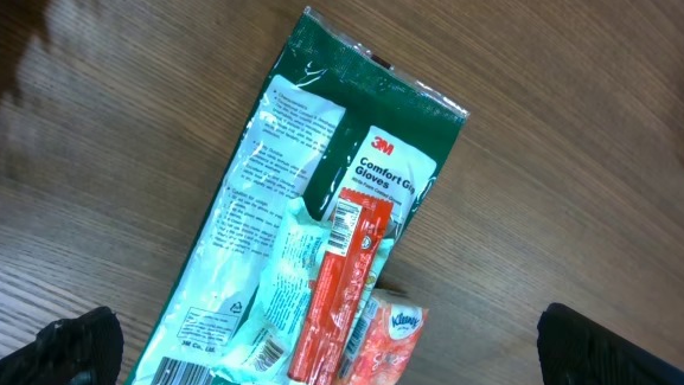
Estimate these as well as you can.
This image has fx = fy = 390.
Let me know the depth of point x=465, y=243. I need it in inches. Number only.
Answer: 12.2
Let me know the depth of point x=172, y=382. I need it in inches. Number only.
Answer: 9.6
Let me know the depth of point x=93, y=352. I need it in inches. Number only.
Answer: 2.9
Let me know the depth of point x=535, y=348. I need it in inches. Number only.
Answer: 3.4
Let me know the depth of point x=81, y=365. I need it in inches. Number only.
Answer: 2.8
